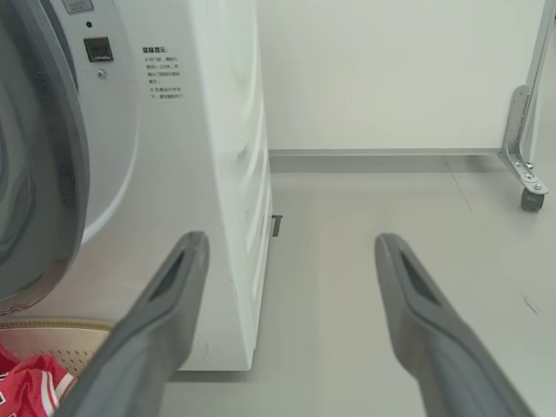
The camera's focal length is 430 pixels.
How far is the point at x=430, y=184 from where the picture was taken in m?
Roughly 1.061 meters
How far away does the point at x=56, y=311 sit from the point where this was shot in m?
Roughly 0.533 meters
what depth is the point at x=333, y=317 at
Report lengths in m.
Roughly 0.711 meters
